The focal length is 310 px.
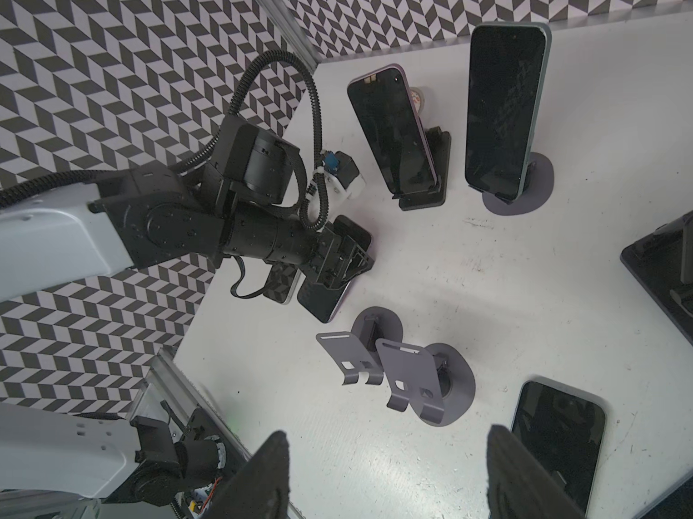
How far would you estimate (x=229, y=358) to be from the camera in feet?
1.84

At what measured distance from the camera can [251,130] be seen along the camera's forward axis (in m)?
0.28

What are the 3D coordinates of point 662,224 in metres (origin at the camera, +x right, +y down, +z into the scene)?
(0.309, -0.034, 0.268)

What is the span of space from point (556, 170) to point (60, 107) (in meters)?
0.71

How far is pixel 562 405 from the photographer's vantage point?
0.848ft

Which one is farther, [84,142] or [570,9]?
[84,142]

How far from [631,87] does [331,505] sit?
1.928 feet

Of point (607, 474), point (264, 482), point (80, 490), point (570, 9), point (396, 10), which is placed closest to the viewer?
point (264, 482)

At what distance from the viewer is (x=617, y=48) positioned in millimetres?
354

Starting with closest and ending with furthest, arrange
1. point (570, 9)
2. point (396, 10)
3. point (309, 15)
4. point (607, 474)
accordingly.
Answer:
point (607, 474) → point (570, 9) → point (396, 10) → point (309, 15)

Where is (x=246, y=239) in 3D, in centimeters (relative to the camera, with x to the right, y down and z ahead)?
(-9.9, -1.8, 32.4)

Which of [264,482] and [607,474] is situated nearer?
[264,482]

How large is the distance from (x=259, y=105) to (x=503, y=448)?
77.9 centimetres

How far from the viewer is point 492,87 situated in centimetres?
27.0

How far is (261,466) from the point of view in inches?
2.88

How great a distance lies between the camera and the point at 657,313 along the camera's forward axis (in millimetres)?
247

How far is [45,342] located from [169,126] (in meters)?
0.42

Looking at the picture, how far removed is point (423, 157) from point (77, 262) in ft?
1.14

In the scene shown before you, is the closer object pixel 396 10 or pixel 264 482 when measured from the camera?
pixel 264 482

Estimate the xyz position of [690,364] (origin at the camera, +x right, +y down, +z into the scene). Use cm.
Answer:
(29.0, 8.2, 22.2)

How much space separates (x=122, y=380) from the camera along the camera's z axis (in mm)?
669

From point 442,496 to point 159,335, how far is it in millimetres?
653

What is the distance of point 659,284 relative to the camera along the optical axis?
247 mm
